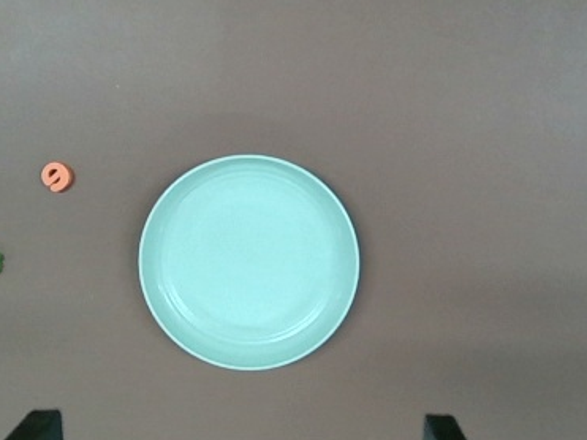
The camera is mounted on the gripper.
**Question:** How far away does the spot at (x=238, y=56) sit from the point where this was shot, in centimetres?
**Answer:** roughly 54.6 cm

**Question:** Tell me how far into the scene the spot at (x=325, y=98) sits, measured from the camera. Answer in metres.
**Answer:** roughly 0.551 m

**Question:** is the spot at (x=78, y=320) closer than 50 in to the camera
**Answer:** yep

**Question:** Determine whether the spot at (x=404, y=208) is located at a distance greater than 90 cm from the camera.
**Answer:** nope

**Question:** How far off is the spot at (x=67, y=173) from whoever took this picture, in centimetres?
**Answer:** roughly 56.3 cm

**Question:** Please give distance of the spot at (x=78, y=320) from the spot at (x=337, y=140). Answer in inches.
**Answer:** roughly 11.8 in

